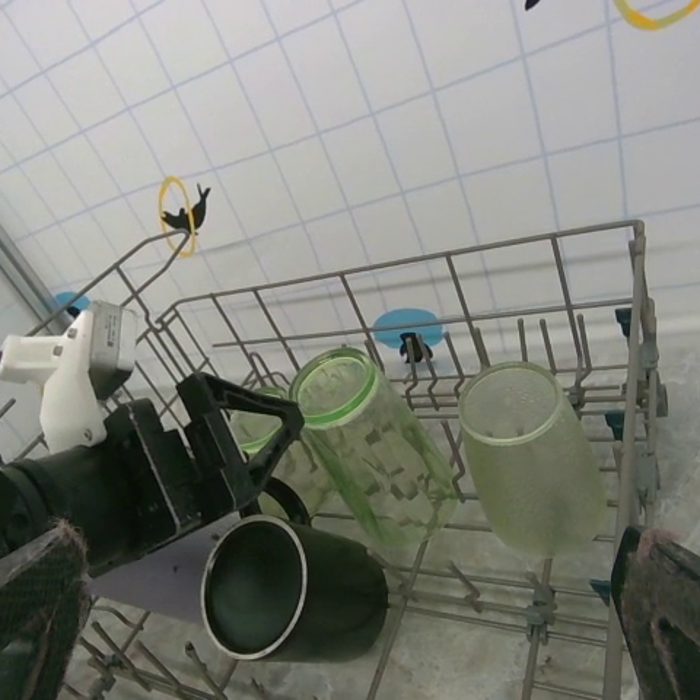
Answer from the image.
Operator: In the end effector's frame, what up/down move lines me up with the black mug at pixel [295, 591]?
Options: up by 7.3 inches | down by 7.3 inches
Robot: down by 7.3 inches
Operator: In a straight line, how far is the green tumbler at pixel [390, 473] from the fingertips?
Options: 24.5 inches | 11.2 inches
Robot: 11.2 inches
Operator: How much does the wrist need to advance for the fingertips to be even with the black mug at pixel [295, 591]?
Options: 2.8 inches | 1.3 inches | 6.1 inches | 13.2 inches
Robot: 6.1 inches
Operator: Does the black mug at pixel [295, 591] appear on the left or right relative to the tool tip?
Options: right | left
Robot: left
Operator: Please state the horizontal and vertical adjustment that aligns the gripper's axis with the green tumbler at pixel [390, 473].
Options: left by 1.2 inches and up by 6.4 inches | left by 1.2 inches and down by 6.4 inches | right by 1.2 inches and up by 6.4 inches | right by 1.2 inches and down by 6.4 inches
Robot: right by 1.2 inches and down by 6.4 inches
